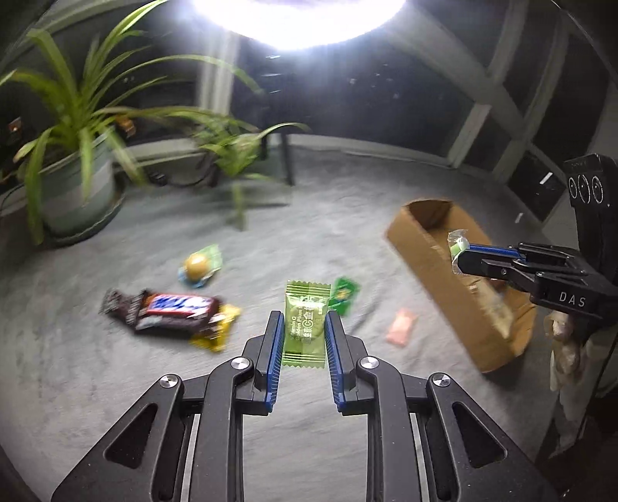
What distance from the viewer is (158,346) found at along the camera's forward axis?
0.557ft

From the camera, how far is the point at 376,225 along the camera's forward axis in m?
0.360

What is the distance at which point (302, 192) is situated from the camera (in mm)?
370

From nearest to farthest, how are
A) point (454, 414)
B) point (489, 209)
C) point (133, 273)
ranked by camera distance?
point (454, 414) < point (133, 273) < point (489, 209)

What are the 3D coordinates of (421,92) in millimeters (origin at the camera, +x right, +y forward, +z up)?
(332, 500, 469)

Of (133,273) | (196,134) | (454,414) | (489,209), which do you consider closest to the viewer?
(454,414)

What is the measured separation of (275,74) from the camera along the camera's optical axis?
0.774 feet

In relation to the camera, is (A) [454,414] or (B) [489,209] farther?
(B) [489,209]

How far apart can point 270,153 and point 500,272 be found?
0.428 metres

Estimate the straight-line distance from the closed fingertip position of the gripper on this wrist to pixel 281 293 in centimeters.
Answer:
11.2

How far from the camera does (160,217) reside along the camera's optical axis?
0.264m

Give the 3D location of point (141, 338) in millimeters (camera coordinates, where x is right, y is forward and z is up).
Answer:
(-147, 168, -74)

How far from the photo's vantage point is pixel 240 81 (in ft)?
1.123

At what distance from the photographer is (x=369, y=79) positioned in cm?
43.2

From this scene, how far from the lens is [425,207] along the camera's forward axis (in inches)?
13.53

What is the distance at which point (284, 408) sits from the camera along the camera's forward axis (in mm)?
166

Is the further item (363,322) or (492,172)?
(492,172)

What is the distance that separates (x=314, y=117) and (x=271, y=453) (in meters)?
0.576

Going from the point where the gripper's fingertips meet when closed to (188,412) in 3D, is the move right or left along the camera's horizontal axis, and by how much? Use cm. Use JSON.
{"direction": "left", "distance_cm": 4.1}

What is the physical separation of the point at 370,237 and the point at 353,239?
0.030 m

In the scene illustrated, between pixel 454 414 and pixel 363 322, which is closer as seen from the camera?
pixel 454 414

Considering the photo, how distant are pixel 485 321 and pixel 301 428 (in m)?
0.224

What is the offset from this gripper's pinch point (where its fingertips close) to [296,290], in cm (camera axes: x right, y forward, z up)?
(-0.5, 0.5, 1.5)

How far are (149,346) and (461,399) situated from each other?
8.73 inches

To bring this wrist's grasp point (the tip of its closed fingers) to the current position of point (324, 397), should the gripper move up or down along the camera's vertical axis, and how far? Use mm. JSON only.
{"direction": "down", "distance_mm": 87}

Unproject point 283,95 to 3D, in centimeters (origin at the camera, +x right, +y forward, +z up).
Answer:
(-2.8, 26.4, 21.5)

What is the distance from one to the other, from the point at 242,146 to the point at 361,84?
0.379 meters
